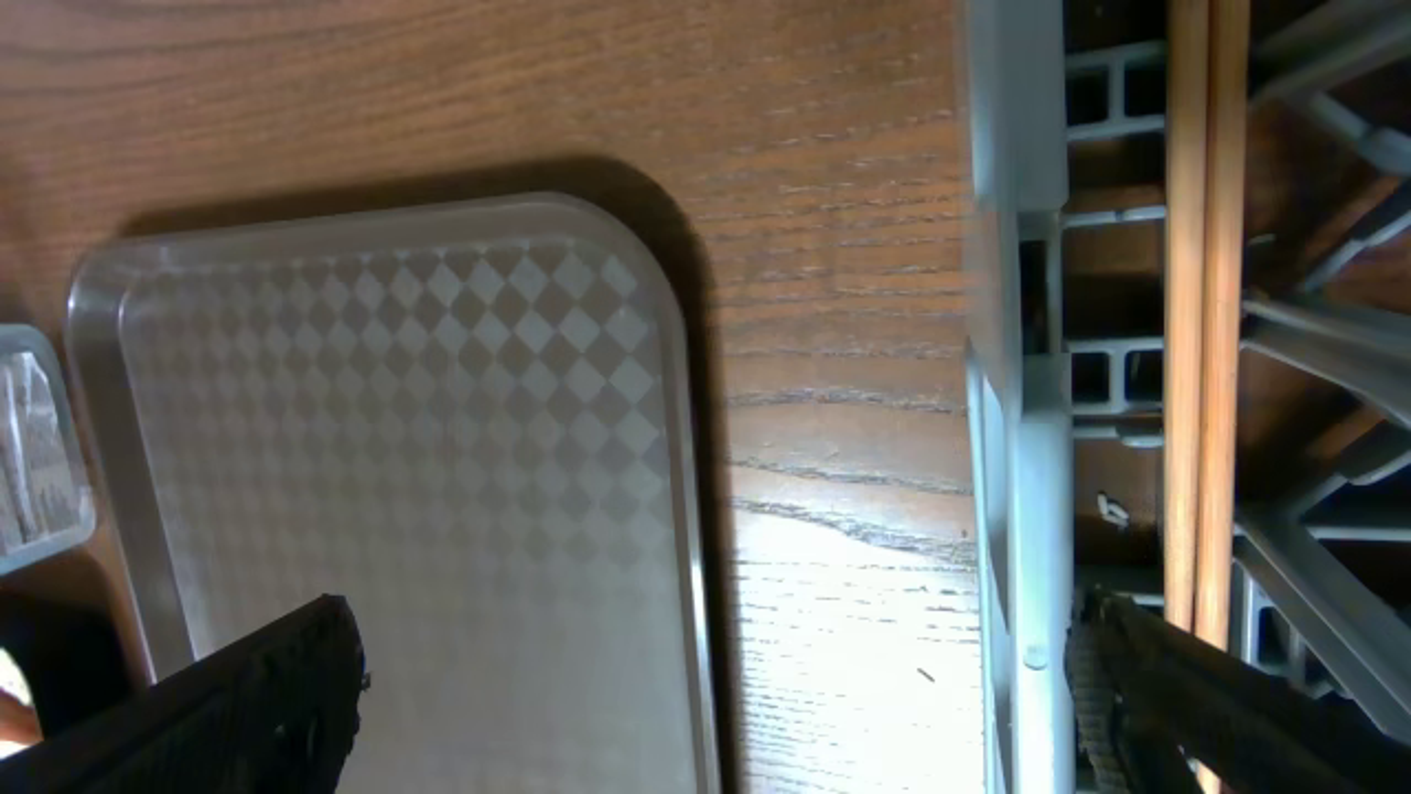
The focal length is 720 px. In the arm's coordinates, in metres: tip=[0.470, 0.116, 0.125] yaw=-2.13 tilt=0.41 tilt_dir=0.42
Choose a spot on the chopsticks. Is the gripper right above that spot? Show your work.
Chopsticks: at (1213, 307)
Going straight down, the gripper lands at: (852, 425)
Offset right in the image: about 0.081 m
Offset up in the image: about 0.041 m
Image right, in the arm's axes = (cos(yaw), sin(yaw)) = (cos(-2.13), sin(-2.13)) = (-0.531, -0.848)
Image up, in the arm's axes = (-sin(yaw), cos(yaw)) = (0.848, -0.531)
Move = offset right * image right + offset up * image up = 0.081 * (-0.531, -0.848) + 0.041 * (0.848, -0.531) = (-0.008, -0.090) m
Goal = tip + move = (0.470, 0.116) + (-0.008, -0.090) = (0.462, 0.026) m
Distance to move = sqrt((-0.008)^2 + (-0.090)^2) = 0.090 m
Lined up (within 0.02 m)? 0.090 >= 0.02, so no
